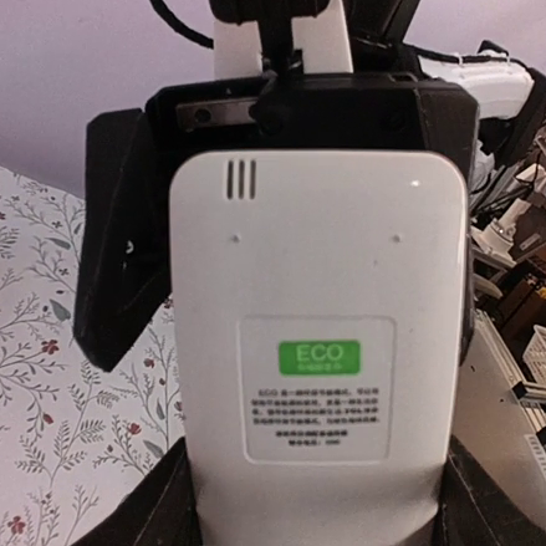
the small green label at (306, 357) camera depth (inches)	3.0
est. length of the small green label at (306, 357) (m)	0.015
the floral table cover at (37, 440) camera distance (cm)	27.4
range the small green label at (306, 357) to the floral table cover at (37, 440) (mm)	334
